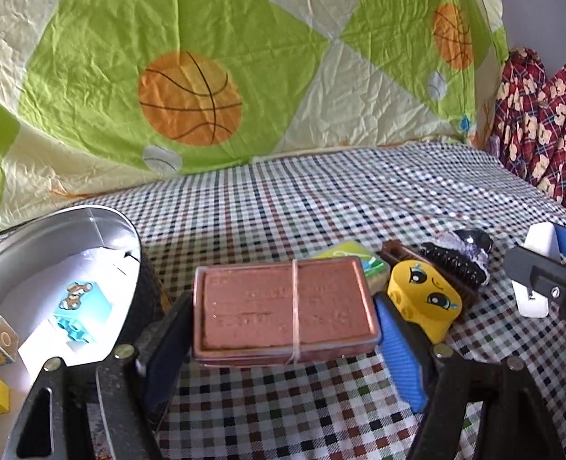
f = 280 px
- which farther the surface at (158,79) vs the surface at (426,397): the surface at (158,79)
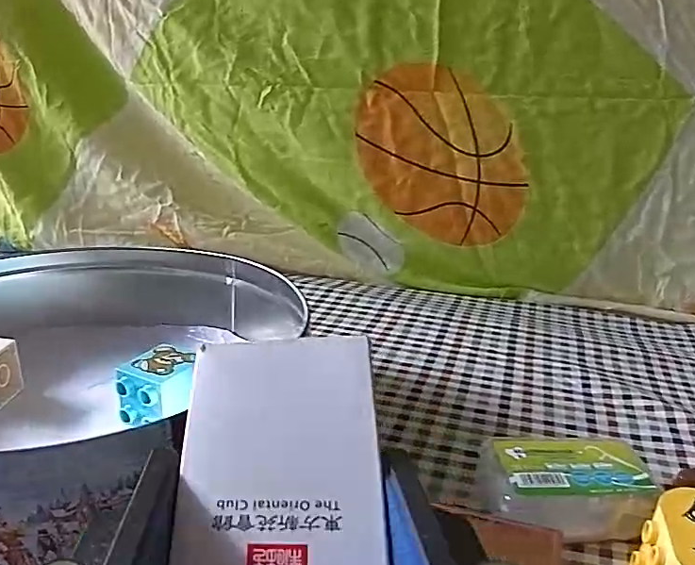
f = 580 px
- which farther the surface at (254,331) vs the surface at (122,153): the surface at (122,153)
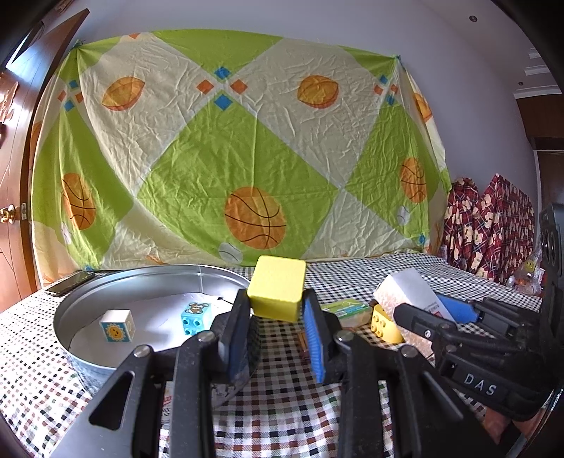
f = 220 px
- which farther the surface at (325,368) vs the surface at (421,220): the surface at (421,220)
